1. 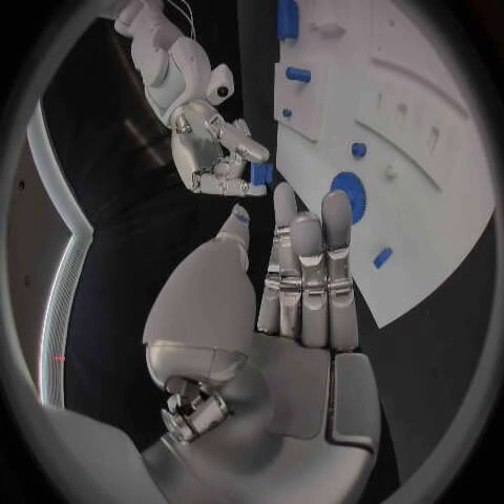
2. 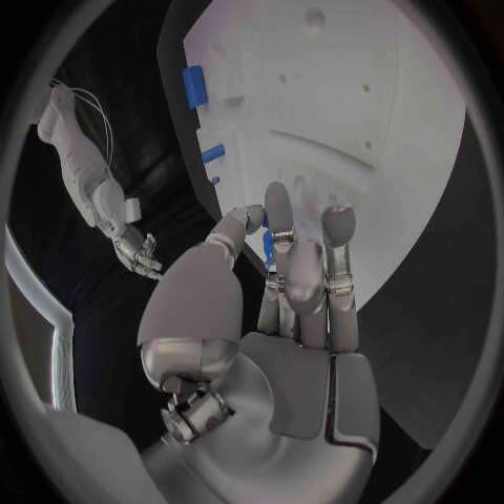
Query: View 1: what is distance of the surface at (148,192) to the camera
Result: 106 cm
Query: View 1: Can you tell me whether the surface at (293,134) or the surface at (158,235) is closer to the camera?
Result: the surface at (293,134)
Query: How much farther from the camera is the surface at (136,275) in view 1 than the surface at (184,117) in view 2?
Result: 43 cm
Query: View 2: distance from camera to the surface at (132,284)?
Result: 85 cm
